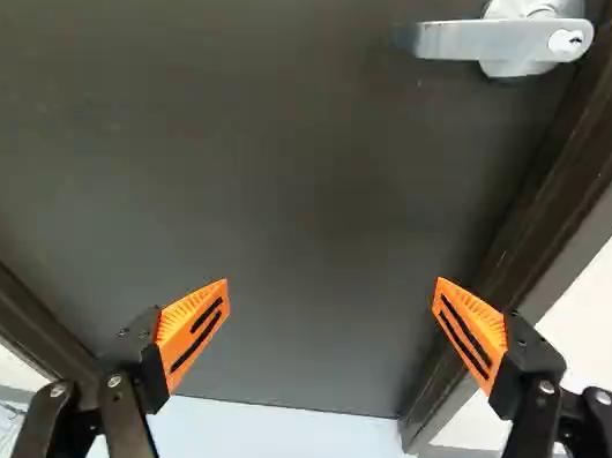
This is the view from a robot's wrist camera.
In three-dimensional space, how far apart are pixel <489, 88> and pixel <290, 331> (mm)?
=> Close to 548 millimetres.
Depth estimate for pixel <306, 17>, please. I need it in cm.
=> Somewhere near 25 centimetres.
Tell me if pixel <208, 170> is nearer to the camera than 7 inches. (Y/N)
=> N
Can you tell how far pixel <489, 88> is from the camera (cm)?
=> Somewhere near 26 centimetres.
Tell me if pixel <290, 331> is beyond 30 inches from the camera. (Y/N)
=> N
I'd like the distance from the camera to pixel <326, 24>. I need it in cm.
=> It's 25 centimetres away.
